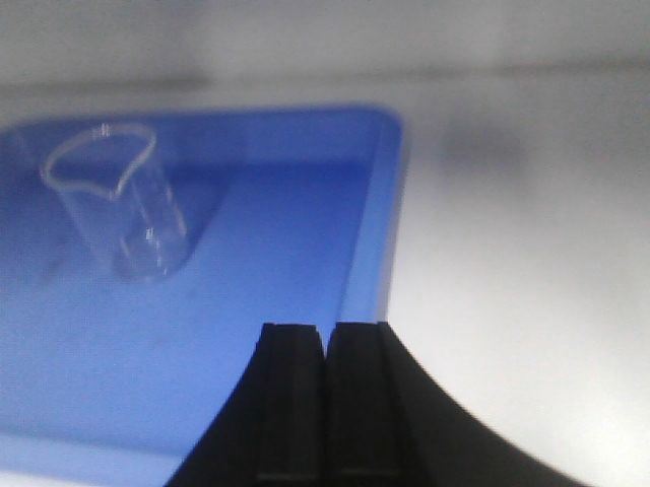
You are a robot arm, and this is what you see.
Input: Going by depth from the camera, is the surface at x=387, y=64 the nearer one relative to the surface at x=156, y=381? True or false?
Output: false
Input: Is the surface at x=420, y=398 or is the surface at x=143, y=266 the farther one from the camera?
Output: the surface at x=143, y=266
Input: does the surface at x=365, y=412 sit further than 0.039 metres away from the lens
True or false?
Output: true
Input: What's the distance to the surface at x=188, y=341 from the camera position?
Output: around 0.262 metres
